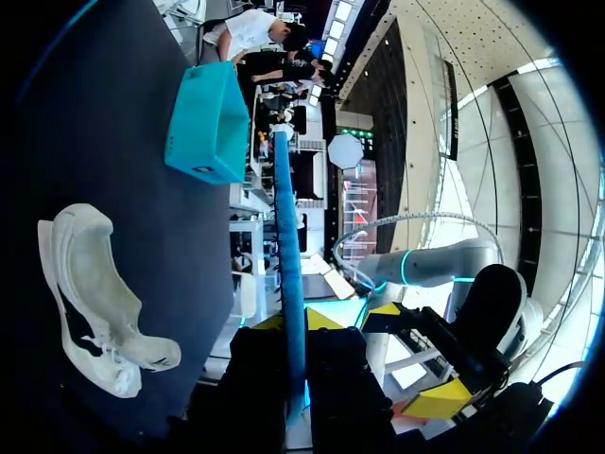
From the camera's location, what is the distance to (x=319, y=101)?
6.608m

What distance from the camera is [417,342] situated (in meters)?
4.033

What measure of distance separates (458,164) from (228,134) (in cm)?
575.1

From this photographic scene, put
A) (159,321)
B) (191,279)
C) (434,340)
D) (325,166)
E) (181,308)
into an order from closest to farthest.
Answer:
(434,340) < (159,321) < (181,308) < (191,279) < (325,166)

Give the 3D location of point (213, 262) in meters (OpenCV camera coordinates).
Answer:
(-0.364, 0.127, 0.771)

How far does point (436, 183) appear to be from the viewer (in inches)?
184.30

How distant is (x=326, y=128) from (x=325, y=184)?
7.167 ft

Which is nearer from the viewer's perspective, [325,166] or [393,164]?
[393,164]

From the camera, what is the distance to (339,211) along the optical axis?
6969 mm

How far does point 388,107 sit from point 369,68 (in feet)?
7.340

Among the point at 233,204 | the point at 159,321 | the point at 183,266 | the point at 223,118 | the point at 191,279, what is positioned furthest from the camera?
the point at 233,204

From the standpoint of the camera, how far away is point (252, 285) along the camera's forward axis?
185.6 centimetres

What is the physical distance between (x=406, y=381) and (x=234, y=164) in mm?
3470

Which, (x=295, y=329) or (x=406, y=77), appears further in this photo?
(x=406, y=77)

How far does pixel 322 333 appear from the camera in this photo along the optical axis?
0.082 meters

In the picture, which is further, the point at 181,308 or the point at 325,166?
the point at 325,166

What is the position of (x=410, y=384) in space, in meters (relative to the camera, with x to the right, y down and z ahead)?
(1.652, 2.291, 1.998)

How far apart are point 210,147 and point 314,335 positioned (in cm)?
43.1

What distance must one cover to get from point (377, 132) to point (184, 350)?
7817 millimetres

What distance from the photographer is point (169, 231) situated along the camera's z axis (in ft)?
1.414

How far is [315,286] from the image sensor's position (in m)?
6.501

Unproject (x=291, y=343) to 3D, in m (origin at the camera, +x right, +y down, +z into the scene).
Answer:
(-0.004, 0.045, 0.071)

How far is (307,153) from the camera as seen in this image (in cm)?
664.9
